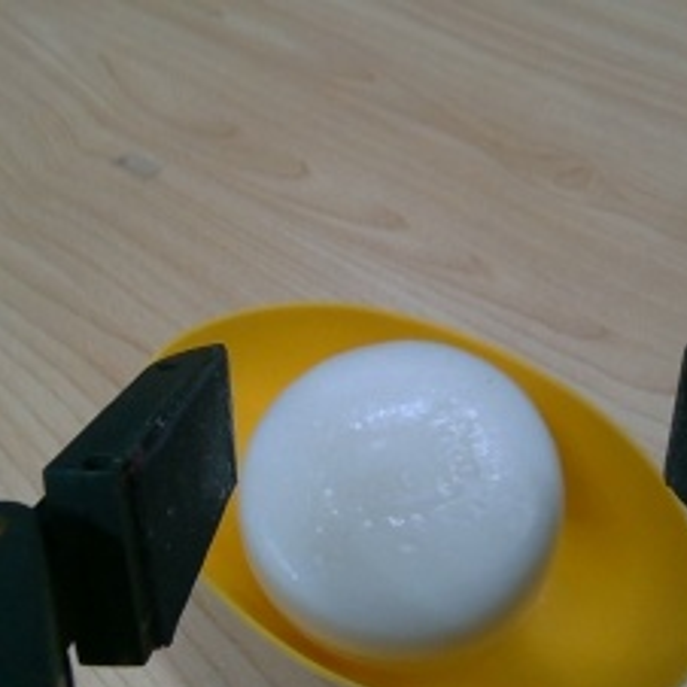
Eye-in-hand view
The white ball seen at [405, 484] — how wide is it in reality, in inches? Something like 2.4 in.
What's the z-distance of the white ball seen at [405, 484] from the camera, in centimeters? Roughly 12.5 cm from the viewpoint.
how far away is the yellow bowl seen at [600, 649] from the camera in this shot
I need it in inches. The depth is 5.0 in.
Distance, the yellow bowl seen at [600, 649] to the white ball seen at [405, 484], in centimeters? That's roughly 5.0 cm.
